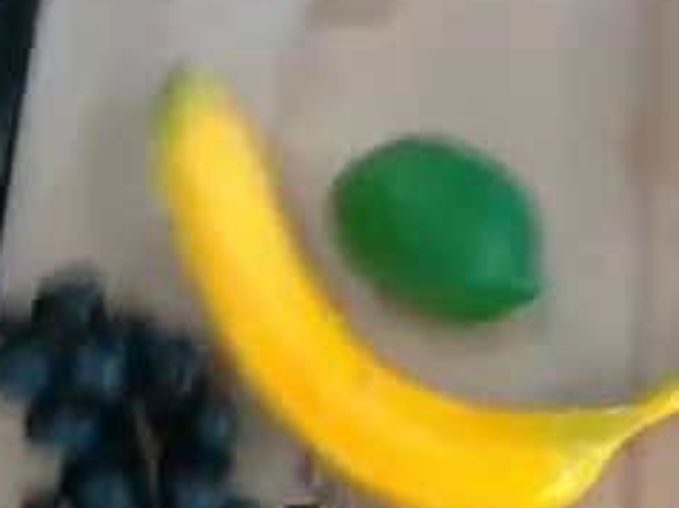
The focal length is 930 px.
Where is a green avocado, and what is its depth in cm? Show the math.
Position in the image: (429, 204)
Edges: (338, 231), (537, 231)
Size in pixels = 537 - 338 = 199 px
Actual size ≈ 5.7 cm
Depth = focal length * actual size / size in pixels = 930 * 5.7 / 199 = 26.6 cm
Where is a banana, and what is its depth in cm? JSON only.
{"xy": [472, 463], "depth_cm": 25.5}
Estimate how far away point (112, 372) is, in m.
0.280
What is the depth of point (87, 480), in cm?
27.2
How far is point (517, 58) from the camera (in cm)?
30.8
